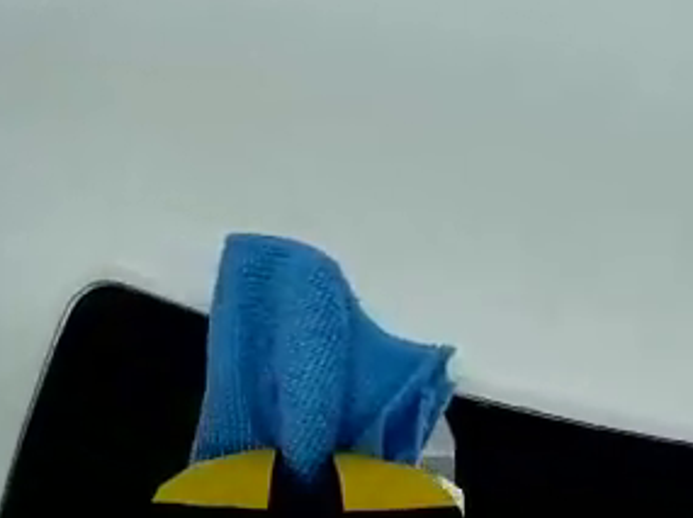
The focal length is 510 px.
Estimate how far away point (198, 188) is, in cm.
17.6
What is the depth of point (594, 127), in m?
0.159
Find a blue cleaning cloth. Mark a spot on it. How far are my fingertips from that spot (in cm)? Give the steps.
Where the fingertips would meet: at (317, 432), depth ≈ 12.8 cm
Blue cleaning cloth: at (310, 380), depth ≈ 10.9 cm
Ahead = object depth - fingertip depth = 10.9 - 12.8 = -1.9 cm
Right of the fingertips ≈ -0.4 cm
Down from the fingertips ≈ -2.1 cm
Straight-line distance = sqrt(ahead^2 + right^2 + down^2) = sqrt((-1.9)^2 + (-0.4)^2 + (-2.1)^2) = 2.9 cm
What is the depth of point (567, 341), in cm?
13.4
